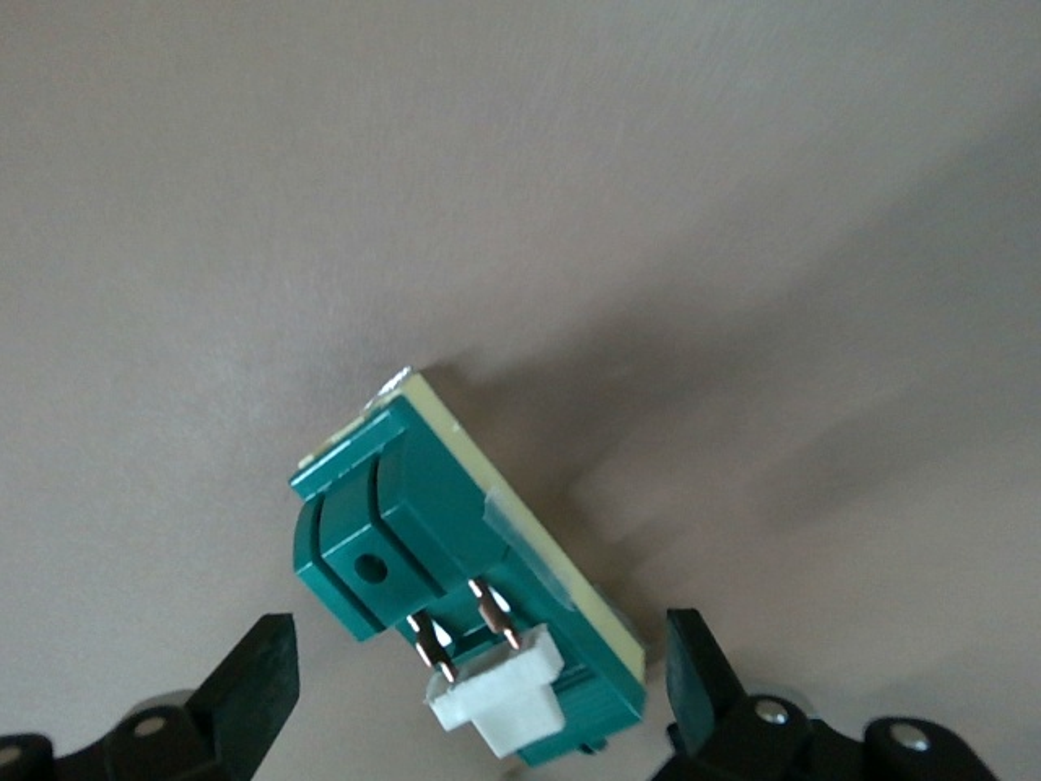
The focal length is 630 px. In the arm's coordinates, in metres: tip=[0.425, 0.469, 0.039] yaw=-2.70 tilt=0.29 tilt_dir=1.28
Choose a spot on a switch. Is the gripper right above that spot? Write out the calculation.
Switch: pixel (426, 516)
Going straight down, the gripper lands at: (483, 620)
Error right in the image ≈ -0.011 m
Error up in the image ≈ 0.032 m
Image right, in the arm's axes = (cos(yaw), sin(yaw)) = (cos(-2.70), sin(-2.70)) = (-0.904, -0.427)
Image up, in the arm's axes = (-sin(yaw), cos(yaw)) = (0.427, -0.904)
Move = error right * image right + error up * image up = -0.011 * (-0.904, -0.427) + 0.032 * (0.427, -0.904) = (0.024, -0.024) m
Goal = tip + move = (0.425, 0.469) + (0.024, -0.024) = (0.449, 0.445) m
Length of the move = sqrt(0.024^2 + (-0.024)^2) = 0.034 m
Lined up (within 0.02 m)? 0.034 >= 0.02, so no
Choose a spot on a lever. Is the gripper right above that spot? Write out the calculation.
Lever: pixel (496, 700)
Going straight down, the gripper lands at: (483, 620)
Error right in the image ≈ 0.004 m
Error up in the image ≈ -0.021 m
Image right, in the arm's axes = (cos(yaw), sin(yaw)) = (cos(-2.70), sin(-2.70)) = (-0.904, -0.427)
Image up, in the arm's axes = (-sin(yaw), cos(yaw)) = (0.427, -0.904)
Move = error right * image right + error up * image up = 0.004 * (-0.904, -0.427) + (-0.021) * (0.427, -0.904) = (-0.013, 0.017) m
Goal = tip + move = (0.425, 0.469) + (-0.013, 0.017) = (0.412, 0.486) m
Length of the move = sqrt((-0.013)^2 + 0.017^2) = 0.021 m
Lined up (within 0.02 m)? 0.021 >= 0.02, so no
